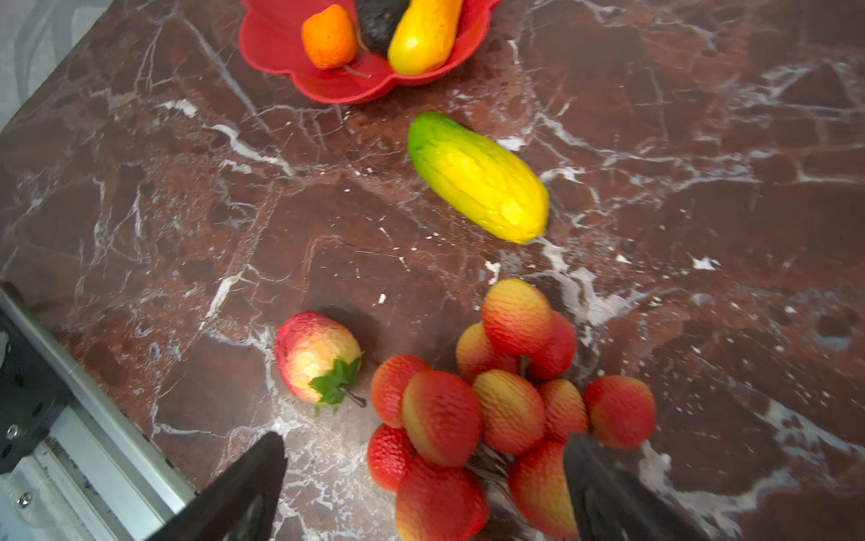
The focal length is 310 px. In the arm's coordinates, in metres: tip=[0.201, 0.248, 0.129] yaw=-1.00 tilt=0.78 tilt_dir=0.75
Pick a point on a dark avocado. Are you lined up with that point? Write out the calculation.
Dark avocado: pixel (380, 21)
Going straight down, the gripper lands at: (434, 426)
Gap right in the picture ≈ -0.042 m
Gap up in the picture ≈ 0.280 m
Picture right, in the arm's axes = (cos(yaw), sin(yaw)) = (cos(-1.00), sin(-1.00)) = (0.540, -0.841)
Picture up, in the arm's axes = (-sin(yaw), cos(yaw)) = (0.841, 0.540)
Move = gap right * picture right + gap up * picture up = -0.042 * (0.540, -0.841) + 0.280 * (0.841, 0.540) = (0.213, 0.187) m
Goal = tip + move = (0.201, 0.248) + (0.213, 0.187) = (0.414, 0.435) m
Length of the move = sqrt(0.213^2 + 0.187^2) = 0.283 m
Lined up (within 0.02 m)? 0.283 >= 0.02, so no
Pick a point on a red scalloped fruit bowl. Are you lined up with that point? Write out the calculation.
Red scalloped fruit bowl: pixel (271, 46)
Going straight down, the gripper lands at: (434, 426)
Gap right in the picture ≈ -0.145 m
Gap up in the picture ≈ 0.283 m
Picture right, in the arm's axes = (cos(yaw), sin(yaw)) = (cos(-1.00), sin(-1.00)) = (0.540, -0.841)
Picture up, in the arm's axes = (-sin(yaw), cos(yaw)) = (0.841, 0.540)
Move = gap right * picture right + gap up * picture up = -0.145 * (0.540, -0.841) + 0.283 * (0.841, 0.540) = (0.160, 0.275) m
Goal = tip + move = (0.201, 0.248) + (0.160, 0.275) = (0.361, 0.523) m
Length of the move = sqrt(0.160^2 + 0.275^2) = 0.318 m
Lined up (within 0.02 m)? 0.318 >= 0.02, so no
